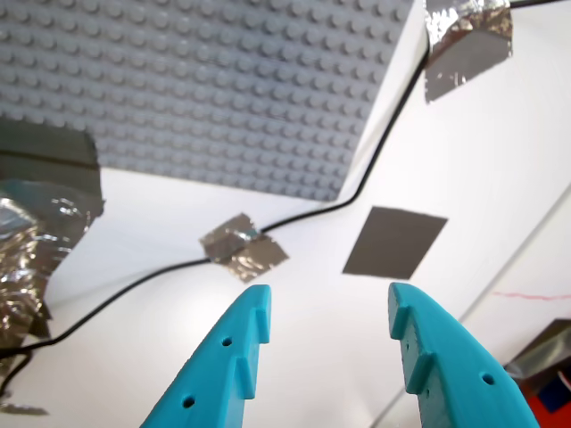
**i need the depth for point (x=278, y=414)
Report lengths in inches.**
~11.8 inches

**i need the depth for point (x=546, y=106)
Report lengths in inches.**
~6.5 inches

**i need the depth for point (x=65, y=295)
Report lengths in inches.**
~7.7 inches

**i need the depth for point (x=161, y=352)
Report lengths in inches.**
~9.2 inches

